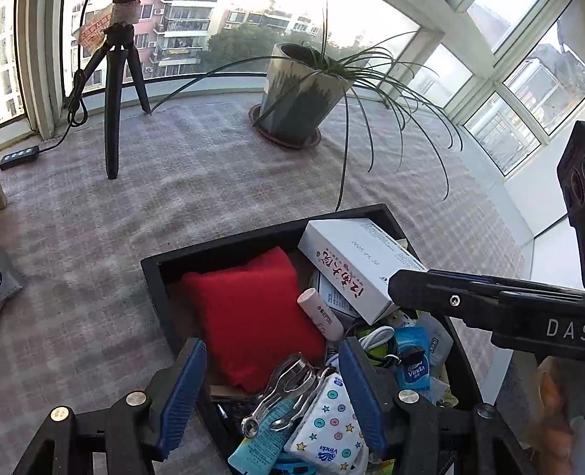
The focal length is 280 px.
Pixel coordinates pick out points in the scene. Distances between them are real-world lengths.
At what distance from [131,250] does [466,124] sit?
1359 millimetres

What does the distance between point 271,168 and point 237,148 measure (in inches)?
2.18

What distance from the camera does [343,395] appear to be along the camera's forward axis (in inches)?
7.46

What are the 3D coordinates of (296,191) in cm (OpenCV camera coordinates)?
(0.5, -6.1, 36.8)

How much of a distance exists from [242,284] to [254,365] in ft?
0.219

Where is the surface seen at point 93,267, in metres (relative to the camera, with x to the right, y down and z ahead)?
(-0.187, 0.024, 0.213)

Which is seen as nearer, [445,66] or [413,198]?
[413,198]

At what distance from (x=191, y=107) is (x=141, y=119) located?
84mm

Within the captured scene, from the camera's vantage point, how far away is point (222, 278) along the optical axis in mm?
219

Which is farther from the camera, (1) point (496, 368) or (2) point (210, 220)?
(1) point (496, 368)

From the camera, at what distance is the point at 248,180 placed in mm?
344

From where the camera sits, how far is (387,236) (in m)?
0.315

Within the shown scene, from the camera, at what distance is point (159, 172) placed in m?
0.297

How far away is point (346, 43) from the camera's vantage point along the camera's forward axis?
46.6 cm

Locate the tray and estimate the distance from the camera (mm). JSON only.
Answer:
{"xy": [224, 245], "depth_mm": 227}

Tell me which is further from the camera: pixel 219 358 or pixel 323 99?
pixel 323 99

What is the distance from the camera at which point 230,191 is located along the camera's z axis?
0.324 meters

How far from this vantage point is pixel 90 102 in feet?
0.939

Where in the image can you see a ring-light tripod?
(115, 98)
